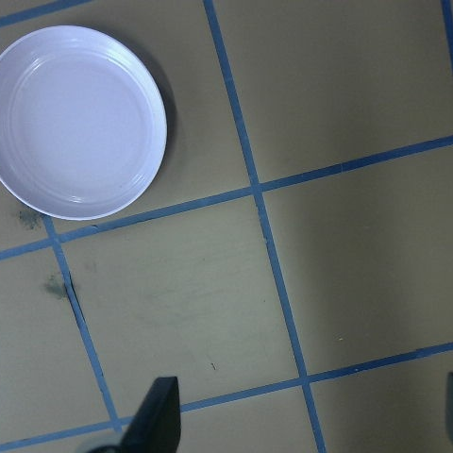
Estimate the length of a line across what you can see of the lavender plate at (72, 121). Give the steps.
True size ≈ 20.0 cm
Edge pixels: (72, 25), (72, 220)
Size in the image = 220 − 25 = 195 px
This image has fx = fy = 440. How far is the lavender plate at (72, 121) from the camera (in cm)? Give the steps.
Depth = focal length × true size / size in the image = 440 × 20.0 / 195 = 45.1 cm
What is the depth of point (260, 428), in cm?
54.0
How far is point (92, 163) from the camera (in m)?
0.483
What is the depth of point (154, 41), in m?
0.465
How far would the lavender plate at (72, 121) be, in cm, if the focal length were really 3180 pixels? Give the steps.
Depth = focal length × true size / size in the image = 3180 × 20.0 / 195 = 326.2 cm
